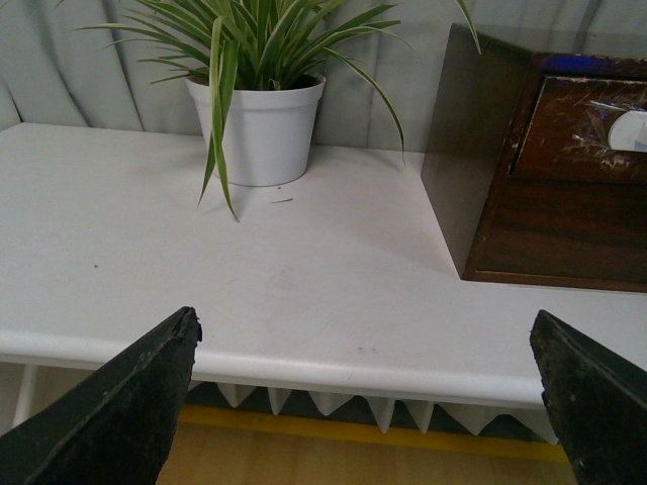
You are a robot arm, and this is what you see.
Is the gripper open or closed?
The gripper is open, with its two jaws held wide apart.

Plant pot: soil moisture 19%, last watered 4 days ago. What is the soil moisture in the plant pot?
The soil moisture in the plant pot is 19%.

What's the spatial distance between the drawer at (x=576, y=130) and the spot at (x=355, y=26)? Use cm. A rough figure will do.
31 cm.

Check if the spot at (x=388, y=209) is closer to camera than the spot at (x=638, y=196). Write 1 for yes and 0 for no.
0

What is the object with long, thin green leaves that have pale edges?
It is a plant, which looks like a spider plant.

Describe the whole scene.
A white tabletop holds a leafy potted plant near the back and a dark wooden box with a worn front on the right. Pale grey draped material hangs behind it, and a yellow stripe crosses the light brown floor below. Two dark gripper jaws reach in from the lower corners.

What's the distance from my viewpoint to the drawer at (x=576, y=130)? Use cm. A rough figure will do.
31 cm.

Of the spot at (x=239, y=99) and the spot at (x=557, y=387), is the latter farther from the camera? Write 1 for yes and 0 for no.
0

